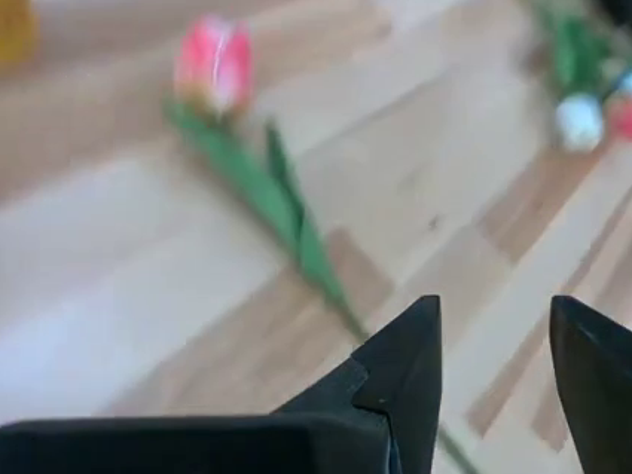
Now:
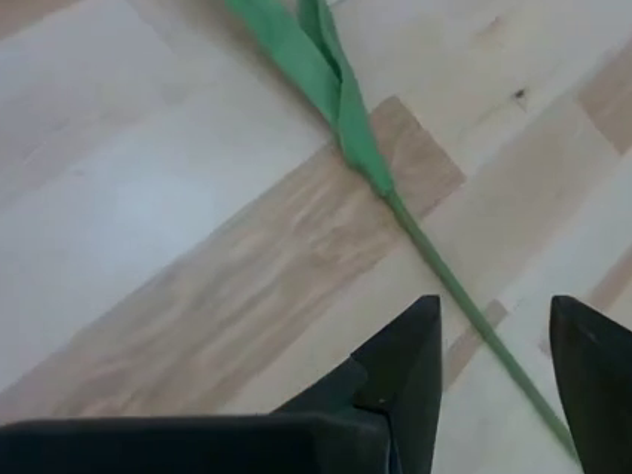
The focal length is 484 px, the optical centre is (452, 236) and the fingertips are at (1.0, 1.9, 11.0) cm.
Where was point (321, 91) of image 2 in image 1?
[286, 223]
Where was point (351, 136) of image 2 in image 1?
[310, 254]
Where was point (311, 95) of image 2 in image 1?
[278, 225]
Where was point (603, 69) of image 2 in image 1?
[493, 206]
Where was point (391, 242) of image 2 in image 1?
[340, 338]
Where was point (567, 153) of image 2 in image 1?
[472, 266]
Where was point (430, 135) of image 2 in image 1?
[370, 256]
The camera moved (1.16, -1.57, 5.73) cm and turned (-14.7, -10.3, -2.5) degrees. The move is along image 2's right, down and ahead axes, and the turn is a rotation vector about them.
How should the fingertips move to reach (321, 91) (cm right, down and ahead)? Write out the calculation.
Same point in image 1: (286, 223)
Lens distortion: small
Without the rotation = (286, 223) rotated by (14.7, 10.3, 2.5) degrees = (378, 93)
Disparity in x = 378 − 321 = 57 px
Pixels from centre = 378 − 452 = -74 px
Depth = (focal length × move right − pixels from centre × move ahead) / disparity = (484 × 1.16 − (-74) × 5.73) / 57 = (561.44 − (-424.02)) / 57 = 985.46 / 57 = 17.3 cm
Right of the camera = (x − centre x) × depth / focal length = (321 − 452) × 17.3 / 484 = -4.7 cm
Down from the camera = (y − centre y) × depth / focal length = (91 − 236) × 17.3 / 484 = -5.2 cm
From the fingertips = (right, down, depth) − fingertips = (-4.7, -5.2, 17.3) − (1.0, 1.9, 11.0) = (-5.7, -7.1, 6.3) cm
Would closing now pinch that exact spot? no
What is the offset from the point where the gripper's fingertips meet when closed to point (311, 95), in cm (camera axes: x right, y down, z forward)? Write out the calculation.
Same point in image 1: (278, 225)
Lens distortion: small
Without the rotation = (278, 225) rotated by (14.7, 10.3, 2.5) degrees = (370, 95)
Disparity in x = 370 − 311 = 59 px
Pixels from centre = 370 − 452 = -82 px
Depth = (focal length × move right − pixels from centre × move ahead) / disparity = (484 × 1.16 − (-82) × 5.73) / 59 = (561.44 − (-469.86)) / 59 = 1031.3 / 59 = 17.5 cm
Right of the camera = (x − centre x) × depth / focal length = (311 − 452) × 17.5 / 484 = -5.1 cm
Down from the camera = (y − centre y) × depth / focal length = (95 − 236) × 17.5 / 484 = -5.1 cm
From the fingertips = (right, down, depth) − fingertips = (-5.1, -5.1, 17.5) − (1.0, 1.9, 11.0) = (-6.1, -7.0, 6.5) cm
Would closing now pinch that exact spot? no
